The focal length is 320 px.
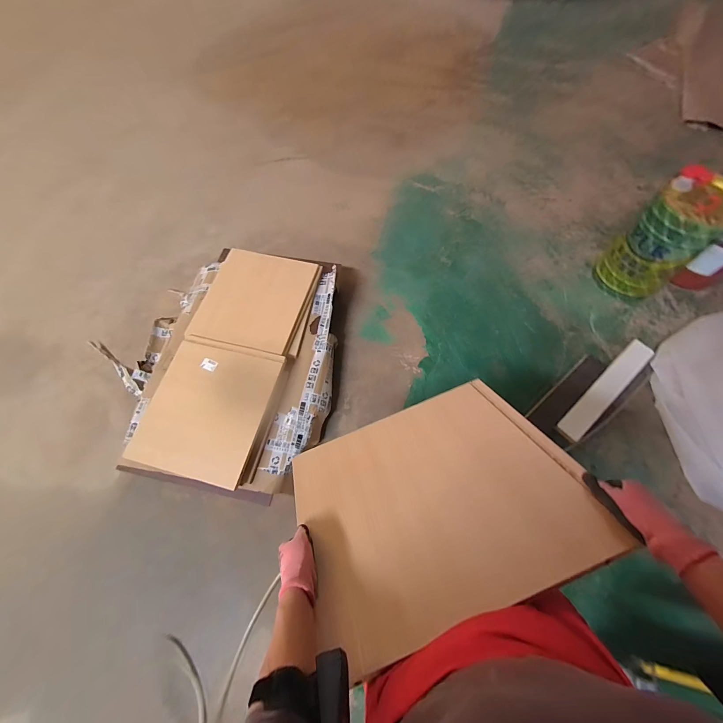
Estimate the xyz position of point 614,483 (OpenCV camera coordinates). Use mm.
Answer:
(373, 179, 472)

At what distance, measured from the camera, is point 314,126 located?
7.262ft

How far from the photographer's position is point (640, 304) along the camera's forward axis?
5.071ft

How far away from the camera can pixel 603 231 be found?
175.2 centimetres

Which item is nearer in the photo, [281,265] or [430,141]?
[281,265]

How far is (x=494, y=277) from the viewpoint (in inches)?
63.34

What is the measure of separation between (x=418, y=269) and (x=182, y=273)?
129.7 centimetres

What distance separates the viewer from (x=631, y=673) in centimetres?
79.4

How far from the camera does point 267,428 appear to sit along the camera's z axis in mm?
1209

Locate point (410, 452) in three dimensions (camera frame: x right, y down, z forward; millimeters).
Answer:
(105, 196, 692)

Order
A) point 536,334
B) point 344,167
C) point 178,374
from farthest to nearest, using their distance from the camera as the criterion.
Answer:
point 344,167 → point 536,334 → point 178,374

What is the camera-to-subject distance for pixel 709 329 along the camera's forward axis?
1316mm

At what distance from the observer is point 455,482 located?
598mm

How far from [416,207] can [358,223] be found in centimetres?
33.5

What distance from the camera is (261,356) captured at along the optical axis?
129.6cm

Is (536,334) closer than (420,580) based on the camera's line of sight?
No

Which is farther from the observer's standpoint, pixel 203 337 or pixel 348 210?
pixel 348 210

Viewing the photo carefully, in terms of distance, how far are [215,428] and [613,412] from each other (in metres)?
1.633

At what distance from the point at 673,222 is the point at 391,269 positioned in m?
1.102

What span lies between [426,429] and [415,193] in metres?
1.495

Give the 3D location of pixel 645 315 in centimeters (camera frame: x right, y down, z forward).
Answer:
(133.6, -21.5, 150.8)

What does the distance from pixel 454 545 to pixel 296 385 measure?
0.889 meters

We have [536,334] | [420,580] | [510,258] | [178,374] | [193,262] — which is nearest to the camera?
[420,580]
